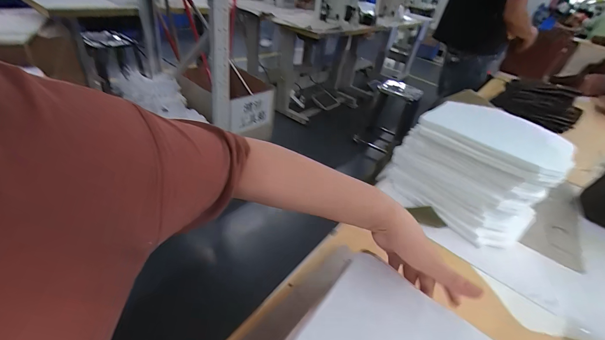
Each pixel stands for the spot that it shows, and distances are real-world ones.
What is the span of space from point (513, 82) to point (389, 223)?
1.153 metres

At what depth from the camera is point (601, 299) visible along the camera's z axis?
46.1 centimetres

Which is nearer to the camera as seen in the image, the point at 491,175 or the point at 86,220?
the point at 86,220

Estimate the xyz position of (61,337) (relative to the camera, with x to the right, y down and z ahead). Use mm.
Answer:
(-155, 107, 182)

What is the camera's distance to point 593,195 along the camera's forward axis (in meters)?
0.686

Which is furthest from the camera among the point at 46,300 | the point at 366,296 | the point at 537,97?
the point at 537,97

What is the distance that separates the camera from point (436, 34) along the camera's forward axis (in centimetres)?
231.5

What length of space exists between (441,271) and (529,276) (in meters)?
0.291

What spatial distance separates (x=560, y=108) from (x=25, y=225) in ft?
4.562

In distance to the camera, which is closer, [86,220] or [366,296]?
[86,220]

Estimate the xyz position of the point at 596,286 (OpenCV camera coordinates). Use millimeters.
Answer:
(503, 199, 485)

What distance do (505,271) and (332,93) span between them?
246.2 centimetres

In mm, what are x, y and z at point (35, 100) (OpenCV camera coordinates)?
(-152, -40, 161)

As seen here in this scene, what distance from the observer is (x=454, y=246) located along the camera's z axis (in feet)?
1.711

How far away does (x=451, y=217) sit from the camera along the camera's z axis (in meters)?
0.532

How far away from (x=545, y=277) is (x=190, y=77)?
1.615m

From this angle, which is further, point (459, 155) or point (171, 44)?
point (171, 44)

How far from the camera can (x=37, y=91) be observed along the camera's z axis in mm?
164

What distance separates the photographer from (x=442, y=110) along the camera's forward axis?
0.587 metres

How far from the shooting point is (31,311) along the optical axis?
166mm

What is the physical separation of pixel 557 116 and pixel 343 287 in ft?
3.837

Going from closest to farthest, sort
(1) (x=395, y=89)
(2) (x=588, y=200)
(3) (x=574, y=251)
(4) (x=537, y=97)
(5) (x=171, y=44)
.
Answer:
(3) (x=574, y=251), (2) (x=588, y=200), (4) (x=537, y=97), (5) (x=171, y=44), (1) (x=395, y=89)

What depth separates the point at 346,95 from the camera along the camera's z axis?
2.829m
